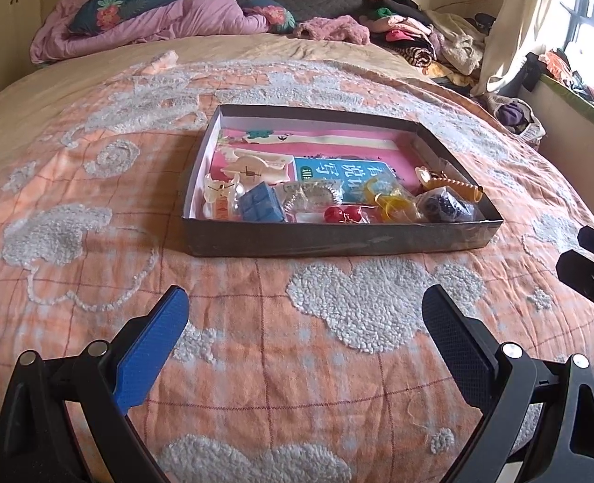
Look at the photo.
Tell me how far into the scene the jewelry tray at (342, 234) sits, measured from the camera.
The camera is 21.9 centimetres from the jewelry tray at (342, 234).
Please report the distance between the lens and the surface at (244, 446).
I'd say 13.9 centimetres.
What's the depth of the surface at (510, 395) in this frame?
I'd say 4.7 centimetres.
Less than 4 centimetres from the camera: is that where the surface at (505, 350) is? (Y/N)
N.
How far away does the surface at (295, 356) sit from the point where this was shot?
I'd say 18.1 centimetres.
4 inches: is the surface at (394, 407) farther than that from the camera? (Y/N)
Y.
